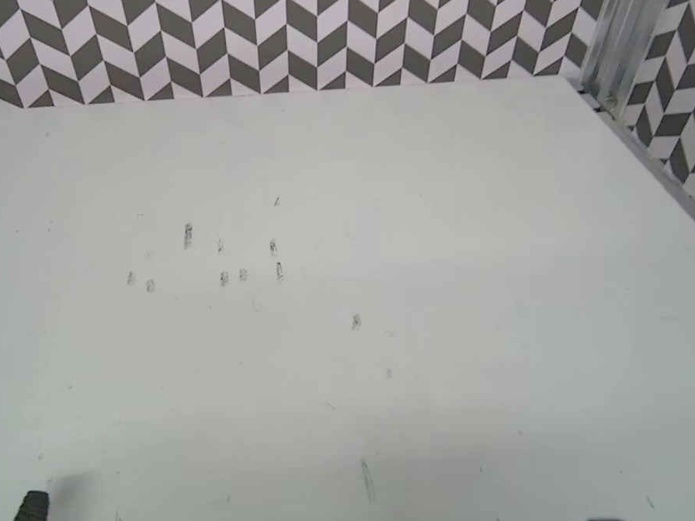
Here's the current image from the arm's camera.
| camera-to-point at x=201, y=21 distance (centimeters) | 40.8 |
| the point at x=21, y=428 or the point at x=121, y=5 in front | point at x=21, y=428 |
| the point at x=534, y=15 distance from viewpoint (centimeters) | 46.5 |
